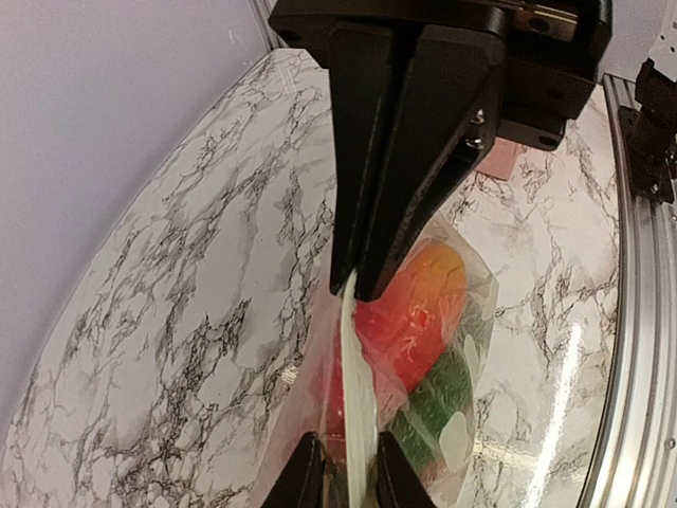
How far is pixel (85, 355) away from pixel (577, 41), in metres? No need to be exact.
0.57 m
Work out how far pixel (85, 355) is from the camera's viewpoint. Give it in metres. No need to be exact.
0.39 m
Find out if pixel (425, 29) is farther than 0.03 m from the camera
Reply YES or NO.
YES
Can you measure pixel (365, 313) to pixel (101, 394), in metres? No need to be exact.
0.42 m
